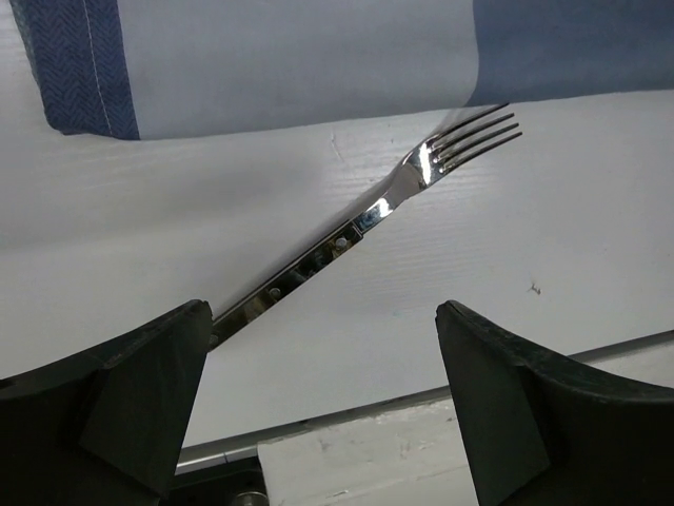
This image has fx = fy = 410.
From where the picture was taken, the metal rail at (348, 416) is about 11.8 inches away.
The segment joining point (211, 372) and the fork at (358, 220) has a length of 5.1 inches.
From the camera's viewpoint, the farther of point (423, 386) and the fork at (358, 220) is point (423, 386).
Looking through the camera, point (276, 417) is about 11.1 inches away.
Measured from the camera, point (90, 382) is 3.0 inches away.
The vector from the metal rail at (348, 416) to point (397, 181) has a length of 6.9 inches.
